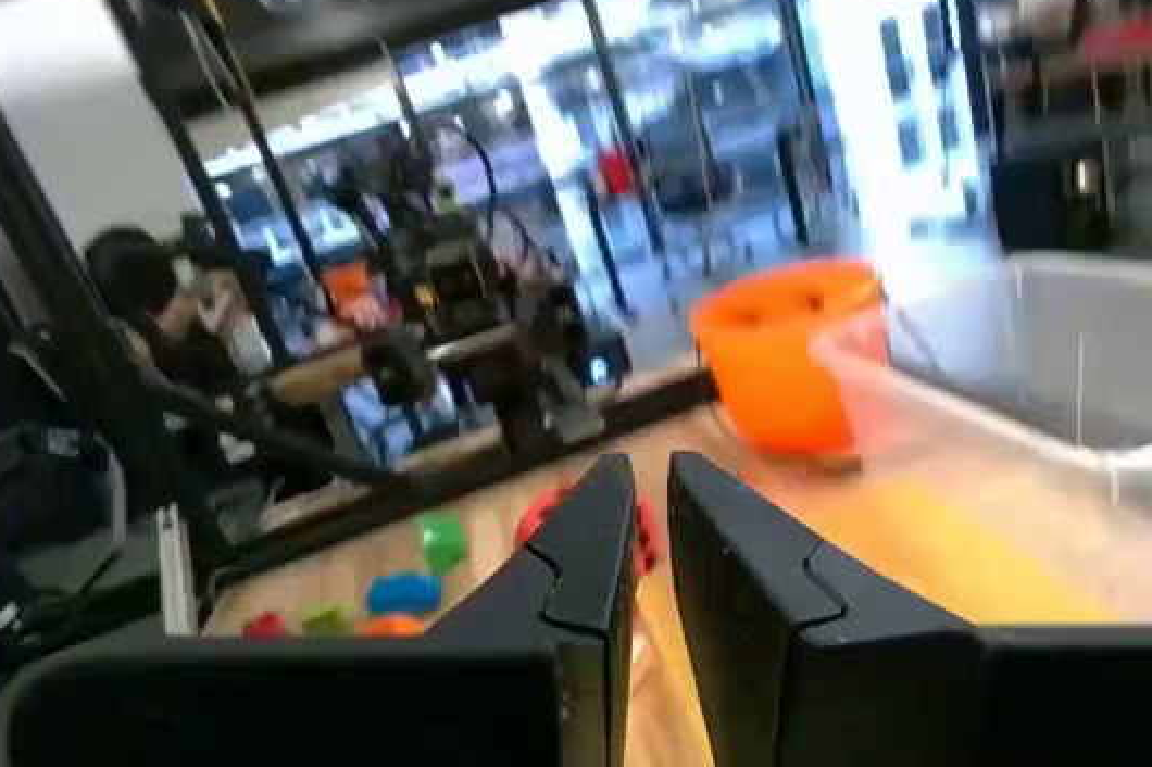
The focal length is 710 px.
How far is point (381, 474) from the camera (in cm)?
77.9
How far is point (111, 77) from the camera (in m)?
3.107
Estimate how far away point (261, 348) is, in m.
2.067
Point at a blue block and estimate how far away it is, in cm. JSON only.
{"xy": [407, 594], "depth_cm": 59.3}
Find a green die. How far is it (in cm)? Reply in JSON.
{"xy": [440, 529], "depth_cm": 67.7}
